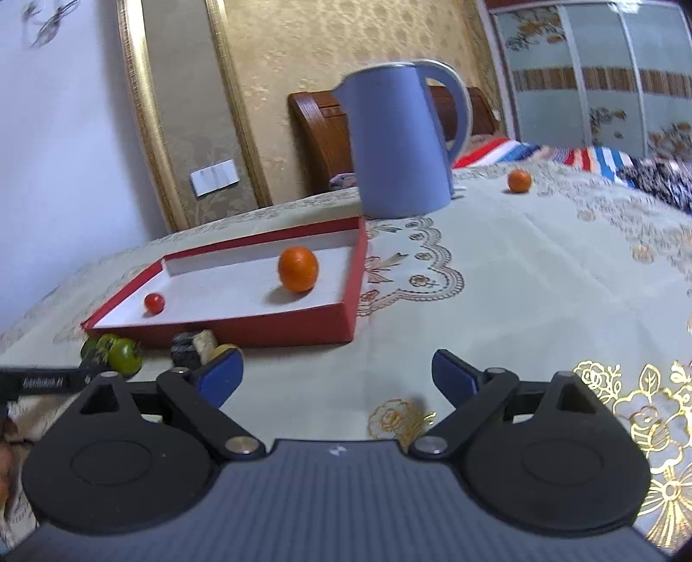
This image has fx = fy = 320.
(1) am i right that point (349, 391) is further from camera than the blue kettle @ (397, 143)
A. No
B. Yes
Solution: A
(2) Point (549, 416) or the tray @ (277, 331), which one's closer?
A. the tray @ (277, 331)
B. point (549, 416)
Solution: B
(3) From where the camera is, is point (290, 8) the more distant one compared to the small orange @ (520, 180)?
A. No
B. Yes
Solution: B
